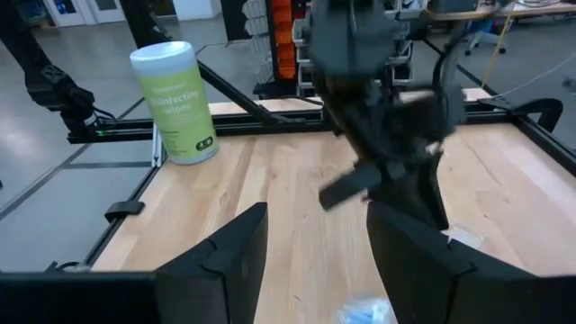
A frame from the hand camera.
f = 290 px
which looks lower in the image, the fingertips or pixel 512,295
pixel 512,295
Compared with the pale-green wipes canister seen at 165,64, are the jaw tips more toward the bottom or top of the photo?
bottom
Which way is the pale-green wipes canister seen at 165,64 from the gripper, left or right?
left
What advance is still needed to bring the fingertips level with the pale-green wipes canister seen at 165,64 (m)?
0.393
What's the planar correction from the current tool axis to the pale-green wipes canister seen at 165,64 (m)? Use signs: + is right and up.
-0.211, 0.041
